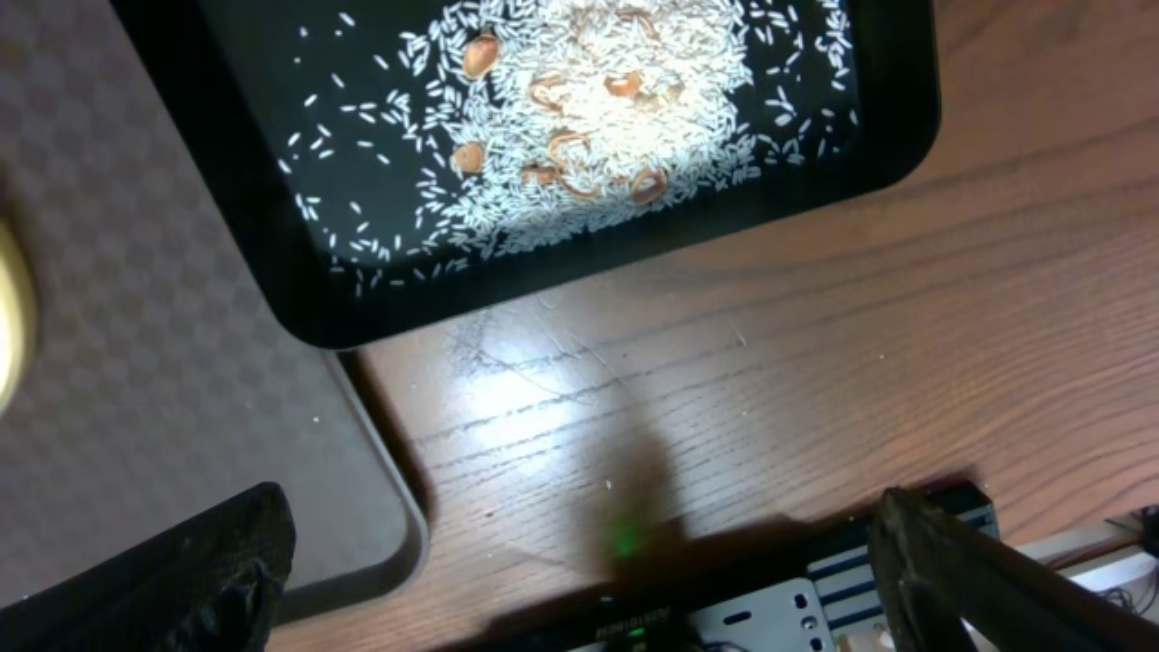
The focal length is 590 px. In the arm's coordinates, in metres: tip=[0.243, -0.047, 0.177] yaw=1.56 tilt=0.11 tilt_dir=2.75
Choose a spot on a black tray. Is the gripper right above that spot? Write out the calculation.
Black tray: pixel (227, 124)
Where the gripper would land: (560, 283)
Gap right in the picture ~ -0.135 m
Gap up in the picture ~ 0.065 m
Picture right, in the arm's axes = (cos(yaw), sin(yaw)) = (cos(1.56), sin(1.56)) = (0.011, 1.000)
Picture up, in the arm's axes = (-sin(yaw), cos(yaw)) = (-1.000, 0.011)
Move = gap right * picture right + gap up * picture up = -0.135 * (0.011, 1.000) + 0.065 * (-1.000, 0.011) = (-0.066, -0.134) m
Goal = tip + move = (0.243, -0.047) + (-0.066, -0.134) = (0.177, -0.181) m
Length of the move = sqrt((-0.066)**2 + (-0.134)**2) = 0.149 m
Lined up (within 0.02 m)? 0.149 >= 0.02, so no
